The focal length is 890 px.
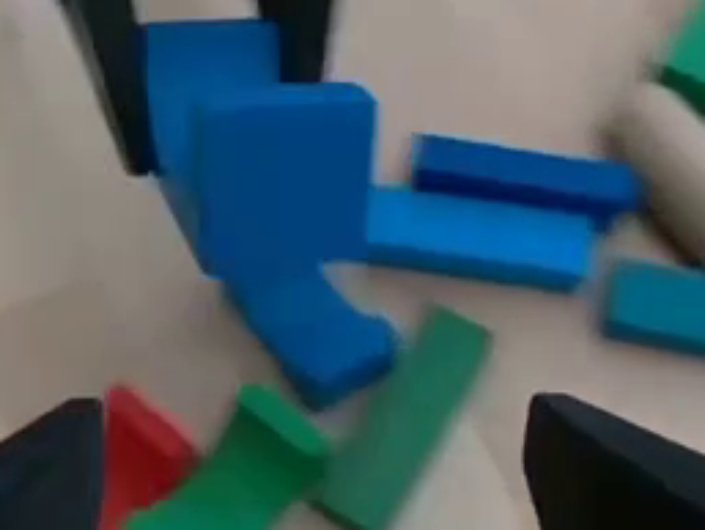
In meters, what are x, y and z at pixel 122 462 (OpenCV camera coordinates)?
(-0.071, 0.061, 0.267)

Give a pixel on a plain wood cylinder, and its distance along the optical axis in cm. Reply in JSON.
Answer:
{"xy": [687, 168], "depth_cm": 30.7}

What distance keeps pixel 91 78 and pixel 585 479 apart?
0.129m

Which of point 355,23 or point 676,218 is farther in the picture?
point 355,23

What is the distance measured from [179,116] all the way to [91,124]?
0.180 m

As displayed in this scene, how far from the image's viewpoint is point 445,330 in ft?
0.952

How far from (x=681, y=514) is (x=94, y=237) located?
0.270 meters

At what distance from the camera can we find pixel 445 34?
0.362 metres

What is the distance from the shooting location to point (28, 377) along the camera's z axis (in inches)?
11.56

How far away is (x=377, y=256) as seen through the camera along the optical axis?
0.310 m

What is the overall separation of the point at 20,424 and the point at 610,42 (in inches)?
10.30

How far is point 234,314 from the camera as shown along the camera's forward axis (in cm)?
30.6

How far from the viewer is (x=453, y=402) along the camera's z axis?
281 millimetres

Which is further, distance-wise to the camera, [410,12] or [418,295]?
[410,12]

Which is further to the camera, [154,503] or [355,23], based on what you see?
[355,23]

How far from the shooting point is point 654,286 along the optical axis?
0.300 metres

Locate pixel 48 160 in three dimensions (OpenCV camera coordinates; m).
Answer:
(-0.118, -0.041, 0.334)

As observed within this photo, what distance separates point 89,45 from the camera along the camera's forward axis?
0.172 metres
